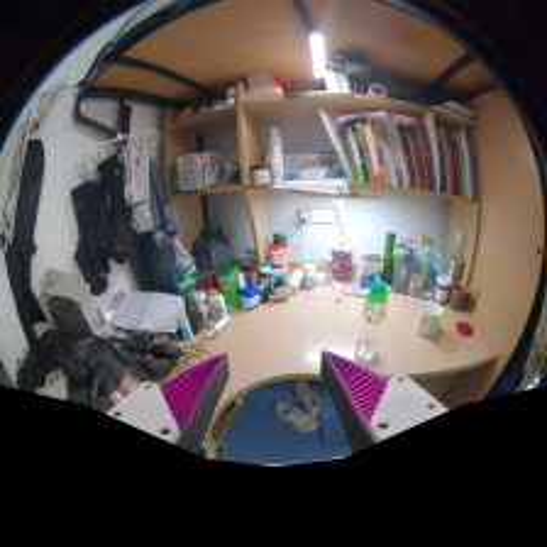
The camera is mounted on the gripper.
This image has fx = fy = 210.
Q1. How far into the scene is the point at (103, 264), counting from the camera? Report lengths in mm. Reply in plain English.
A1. It's 552 millimeters away.

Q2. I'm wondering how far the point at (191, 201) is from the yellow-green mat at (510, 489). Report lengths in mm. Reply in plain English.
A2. I don't see a yellow-green mat.

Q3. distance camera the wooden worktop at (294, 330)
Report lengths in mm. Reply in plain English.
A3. Somewhere near 696 millimeters.

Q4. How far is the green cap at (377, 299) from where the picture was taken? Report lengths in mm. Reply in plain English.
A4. That's 469 millimeters.

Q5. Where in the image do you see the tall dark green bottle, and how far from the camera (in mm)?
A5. (387, 260), 881 millimeters

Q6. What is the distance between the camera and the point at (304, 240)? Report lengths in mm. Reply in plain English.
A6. 1154 millimeters or so.

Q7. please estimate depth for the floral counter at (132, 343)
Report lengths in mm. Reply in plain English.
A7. The camera can't see the floral counter from here.

